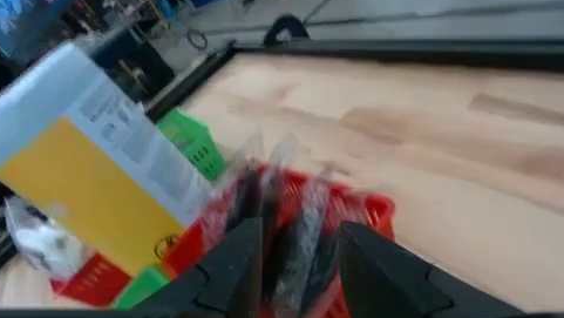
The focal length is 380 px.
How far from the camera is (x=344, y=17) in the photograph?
2.97 m

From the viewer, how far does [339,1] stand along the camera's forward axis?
3.28 meters

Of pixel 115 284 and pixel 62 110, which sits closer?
pixel 62 110

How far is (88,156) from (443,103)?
0.29 m

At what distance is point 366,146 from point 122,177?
0.698ft

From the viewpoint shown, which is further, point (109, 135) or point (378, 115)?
point (378, 115)

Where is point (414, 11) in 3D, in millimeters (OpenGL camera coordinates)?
(831, 929, -2450)

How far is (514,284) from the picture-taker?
209mm

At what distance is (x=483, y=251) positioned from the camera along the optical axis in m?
0.23

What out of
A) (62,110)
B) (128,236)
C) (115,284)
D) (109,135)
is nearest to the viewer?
(62,110)

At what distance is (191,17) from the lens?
4.93 metres

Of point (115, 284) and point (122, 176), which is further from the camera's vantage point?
point (115, 284)

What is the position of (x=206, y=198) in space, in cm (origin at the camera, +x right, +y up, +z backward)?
(-6.6, -3.5, -33.1)

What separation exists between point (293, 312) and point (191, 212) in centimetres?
14.0

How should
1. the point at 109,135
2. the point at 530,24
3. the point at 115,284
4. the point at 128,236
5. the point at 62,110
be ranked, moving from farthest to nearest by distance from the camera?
the point at 530,24 > the point at 115,284 > the point at 128,236 > the point at 109,135 > the point at 62,110

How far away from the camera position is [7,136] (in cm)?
22.7

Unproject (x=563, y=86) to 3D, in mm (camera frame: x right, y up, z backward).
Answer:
(205, 53, -287)

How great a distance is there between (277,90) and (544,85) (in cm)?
32.4

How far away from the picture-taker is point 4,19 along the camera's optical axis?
1.02 meters

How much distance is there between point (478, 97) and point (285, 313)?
24.1cm

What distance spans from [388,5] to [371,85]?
2570 mm

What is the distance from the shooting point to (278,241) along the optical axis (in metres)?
0.24

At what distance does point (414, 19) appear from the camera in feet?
7.79
